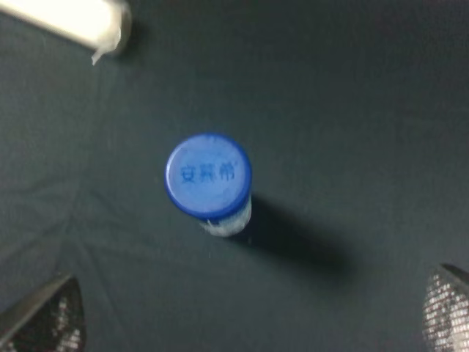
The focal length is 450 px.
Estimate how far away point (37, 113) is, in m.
0.45
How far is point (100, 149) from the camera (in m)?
0.44
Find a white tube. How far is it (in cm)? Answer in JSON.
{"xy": [97, 23], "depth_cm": 43.5}
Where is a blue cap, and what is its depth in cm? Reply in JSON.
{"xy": [207, 177], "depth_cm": 25.1}
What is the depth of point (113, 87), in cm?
45.7
